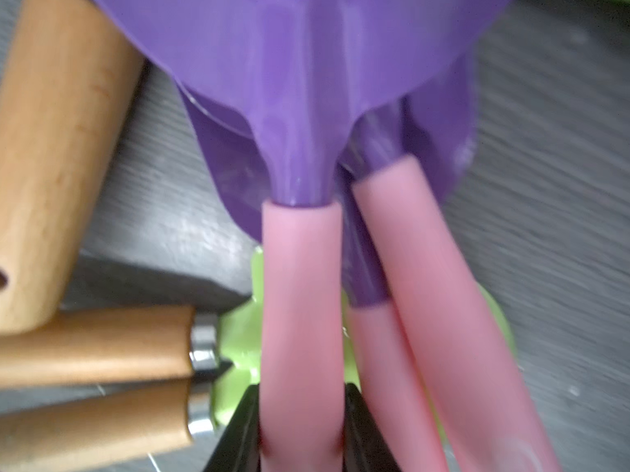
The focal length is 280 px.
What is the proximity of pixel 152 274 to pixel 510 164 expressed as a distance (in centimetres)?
12.3

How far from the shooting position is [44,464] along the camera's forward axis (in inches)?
3.61

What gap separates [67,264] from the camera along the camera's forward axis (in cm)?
7.2

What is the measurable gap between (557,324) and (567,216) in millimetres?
40

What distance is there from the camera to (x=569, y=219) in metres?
0.089

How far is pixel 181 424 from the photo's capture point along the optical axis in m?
0.099

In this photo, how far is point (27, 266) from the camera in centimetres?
6.5

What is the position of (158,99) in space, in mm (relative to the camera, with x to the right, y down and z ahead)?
(-45, -36, 78)

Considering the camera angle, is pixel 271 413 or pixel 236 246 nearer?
pixel 271 413

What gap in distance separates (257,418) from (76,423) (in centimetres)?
7.5

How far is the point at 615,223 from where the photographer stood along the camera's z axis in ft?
0.293

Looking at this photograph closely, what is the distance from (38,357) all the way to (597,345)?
19.2 cm

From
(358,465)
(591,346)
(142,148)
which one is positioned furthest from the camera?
(591,346)

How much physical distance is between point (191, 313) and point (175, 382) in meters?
0.035

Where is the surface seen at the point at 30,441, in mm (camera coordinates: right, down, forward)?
(-99, 67, 92)

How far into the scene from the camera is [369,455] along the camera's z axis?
61mm

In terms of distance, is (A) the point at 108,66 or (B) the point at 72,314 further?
(B) the point at 72,314

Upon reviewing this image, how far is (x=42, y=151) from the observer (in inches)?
2.37

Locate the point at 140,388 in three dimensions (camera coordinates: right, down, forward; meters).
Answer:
(-0.070, 0.057, 0.107)

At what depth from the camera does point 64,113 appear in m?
0.059

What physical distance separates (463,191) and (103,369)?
125mm

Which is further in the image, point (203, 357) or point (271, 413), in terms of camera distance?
point (203, 357)

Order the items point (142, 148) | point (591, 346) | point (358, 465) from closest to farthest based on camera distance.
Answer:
1. point (358, 465)
2. point (142, 148)
3. point (591, 346)
